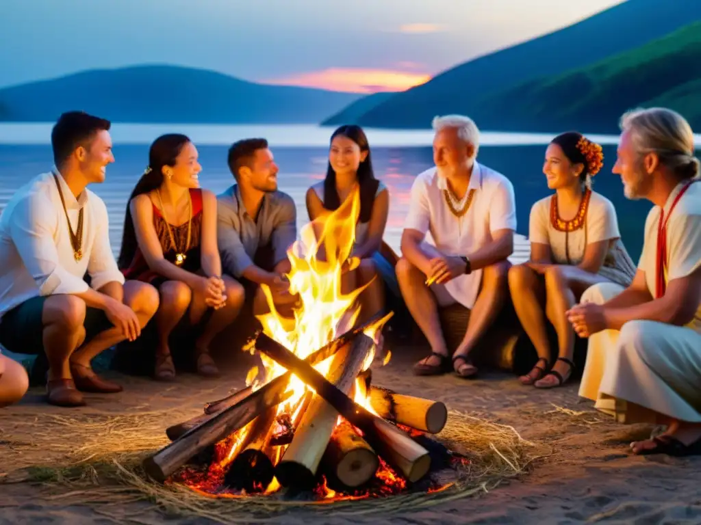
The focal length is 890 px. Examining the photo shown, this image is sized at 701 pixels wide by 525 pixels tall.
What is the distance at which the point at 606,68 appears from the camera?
18.1 m

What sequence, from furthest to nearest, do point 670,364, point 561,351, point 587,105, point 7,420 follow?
point 587,105 > point 561,351 > point 7,420 > point 670,364

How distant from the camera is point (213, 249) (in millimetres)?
6121

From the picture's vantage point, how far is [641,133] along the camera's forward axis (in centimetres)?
412

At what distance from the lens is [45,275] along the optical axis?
5078 mm

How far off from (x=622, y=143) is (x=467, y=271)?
203cm

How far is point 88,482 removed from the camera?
144 inches

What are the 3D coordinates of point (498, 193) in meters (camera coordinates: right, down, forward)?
(1.03, -0.48, 6.23)

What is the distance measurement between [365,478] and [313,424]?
0.30m

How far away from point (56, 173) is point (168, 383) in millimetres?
1542

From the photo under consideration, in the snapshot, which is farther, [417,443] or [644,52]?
[644,52]

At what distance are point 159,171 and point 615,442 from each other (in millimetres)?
3426

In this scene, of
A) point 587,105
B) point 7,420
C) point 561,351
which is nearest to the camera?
point 7,420

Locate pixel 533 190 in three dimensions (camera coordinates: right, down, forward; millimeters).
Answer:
(5551, -2189, 27078)

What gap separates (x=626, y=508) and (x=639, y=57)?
1667cm

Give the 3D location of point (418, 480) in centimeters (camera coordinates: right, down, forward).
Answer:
(28, 89, 367)

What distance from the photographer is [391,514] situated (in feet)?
10.9

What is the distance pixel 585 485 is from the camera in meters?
3.62

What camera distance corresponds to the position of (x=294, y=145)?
36.4 m

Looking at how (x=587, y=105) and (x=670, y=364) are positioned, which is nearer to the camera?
(x=670, y=364)

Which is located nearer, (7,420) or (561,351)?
(7,420)

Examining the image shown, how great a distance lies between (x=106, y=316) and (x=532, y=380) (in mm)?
2736

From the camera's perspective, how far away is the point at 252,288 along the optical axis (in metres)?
6.46
